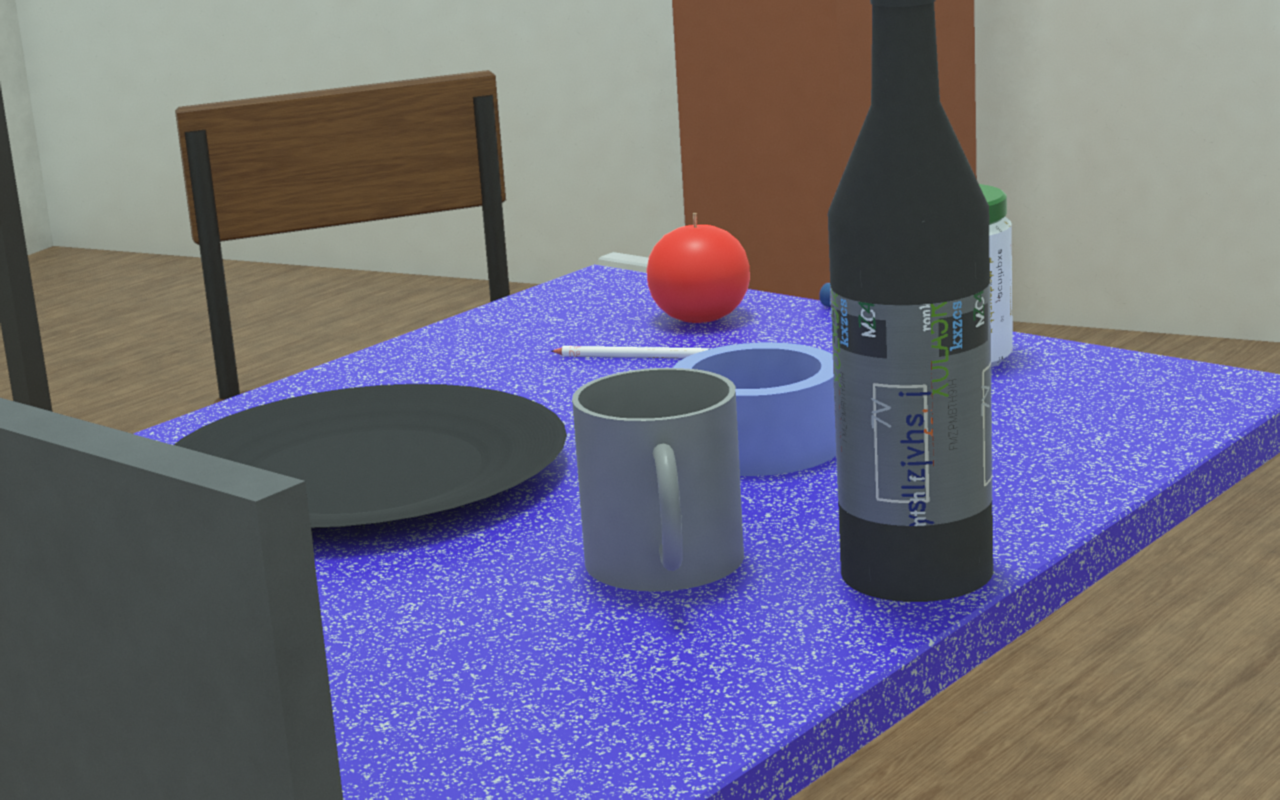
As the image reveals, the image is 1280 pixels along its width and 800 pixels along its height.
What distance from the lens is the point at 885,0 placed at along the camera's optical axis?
0.982m

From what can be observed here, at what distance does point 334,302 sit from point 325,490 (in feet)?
12.523

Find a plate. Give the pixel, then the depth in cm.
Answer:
(390,447), 129.8 cm

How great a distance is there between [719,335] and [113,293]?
3955mm

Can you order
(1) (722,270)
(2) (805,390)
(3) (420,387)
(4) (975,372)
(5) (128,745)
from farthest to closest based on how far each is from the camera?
(1) (722,270), (3) (420,387), (2) (805,390), (4) (975,372), (5) (128,745)

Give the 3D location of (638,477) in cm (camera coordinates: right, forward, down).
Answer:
(-0.1, 106.3, 3.8)

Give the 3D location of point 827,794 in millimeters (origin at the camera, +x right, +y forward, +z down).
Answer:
(234, 2703, 492)

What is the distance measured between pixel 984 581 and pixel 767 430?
0.196m

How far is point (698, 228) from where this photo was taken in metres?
1.499

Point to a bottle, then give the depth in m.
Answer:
(911, 334), 1.006 m

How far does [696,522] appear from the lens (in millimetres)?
1073

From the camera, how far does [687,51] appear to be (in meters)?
3.540

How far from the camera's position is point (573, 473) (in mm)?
1247

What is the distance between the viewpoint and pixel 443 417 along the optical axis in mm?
1330

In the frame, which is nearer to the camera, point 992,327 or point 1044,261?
point 992,327

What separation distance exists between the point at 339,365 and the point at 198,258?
411.9 cm

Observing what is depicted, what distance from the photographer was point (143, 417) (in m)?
4.293

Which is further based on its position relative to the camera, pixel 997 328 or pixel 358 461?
pixel 997 328

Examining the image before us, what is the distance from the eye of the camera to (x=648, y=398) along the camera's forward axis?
113.2 cm
